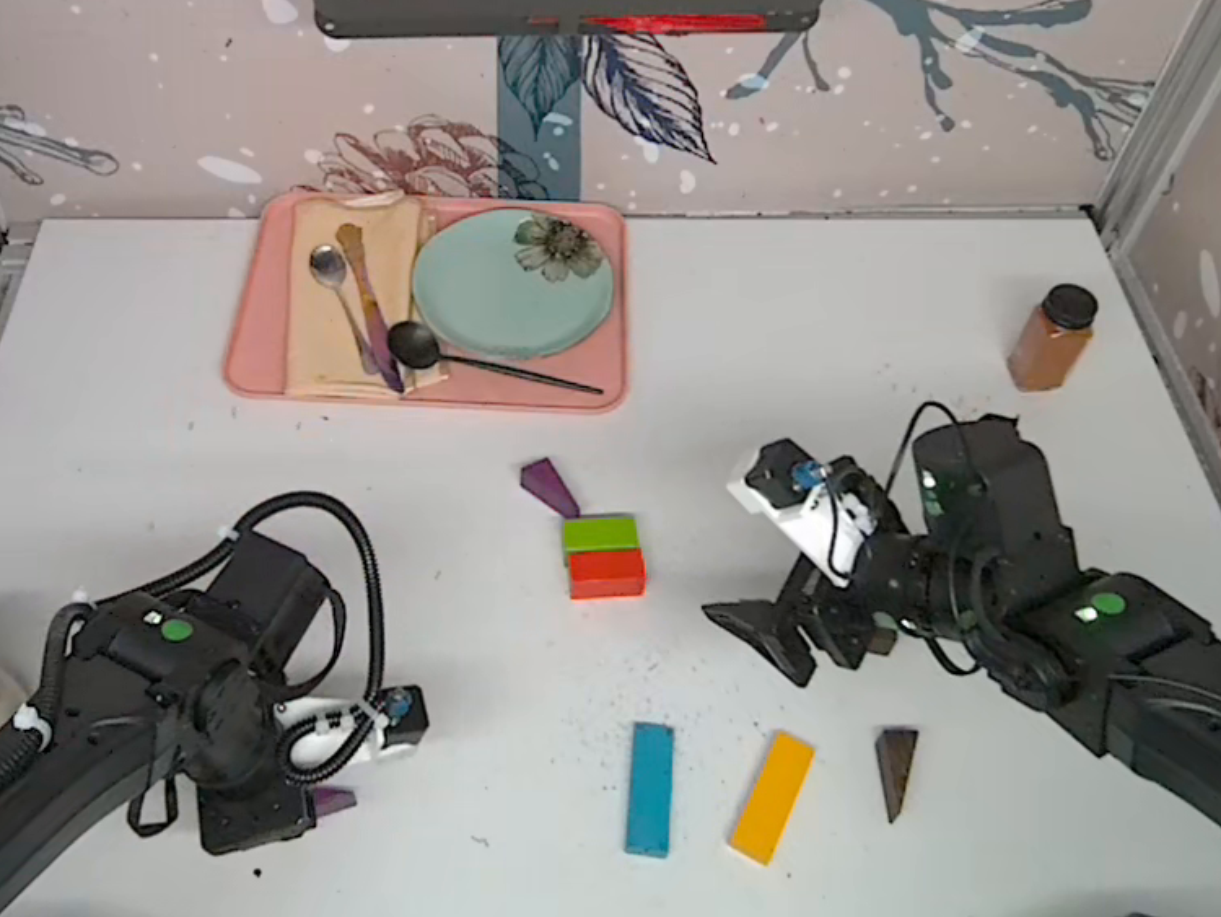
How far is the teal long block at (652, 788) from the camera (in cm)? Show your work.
Opposite edges: (652, 720), (652, 857)
Real span ≈ 9.4 cm
Span in pixels = 857 - 720 = 137 px
Focal length ≈ 1180 px
Distance = focal length · real span / span in pixels = 1180 · 9.4 / 137 = 81.0 cm
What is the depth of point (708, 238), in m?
1.251
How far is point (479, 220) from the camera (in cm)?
120.4
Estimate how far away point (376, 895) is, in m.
0.824
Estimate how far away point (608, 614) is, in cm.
95.1
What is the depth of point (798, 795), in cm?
85.8
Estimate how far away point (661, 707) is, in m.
0.905
